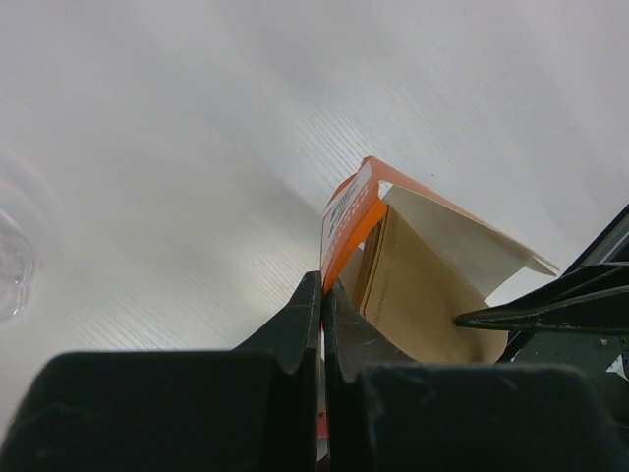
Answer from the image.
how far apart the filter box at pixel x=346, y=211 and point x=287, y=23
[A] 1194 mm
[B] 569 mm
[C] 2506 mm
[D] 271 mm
[D] 271 mm
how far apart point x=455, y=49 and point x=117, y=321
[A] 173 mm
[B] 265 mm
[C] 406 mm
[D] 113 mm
[C] 406 mm
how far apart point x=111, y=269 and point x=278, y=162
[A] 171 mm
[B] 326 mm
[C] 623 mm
[A] 171 mm
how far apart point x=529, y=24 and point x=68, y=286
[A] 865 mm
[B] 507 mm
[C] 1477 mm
[B] 507 mm
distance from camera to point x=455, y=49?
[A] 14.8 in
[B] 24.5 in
[A] 14.8 in
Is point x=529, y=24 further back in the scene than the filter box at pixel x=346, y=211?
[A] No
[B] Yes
[B] Yes
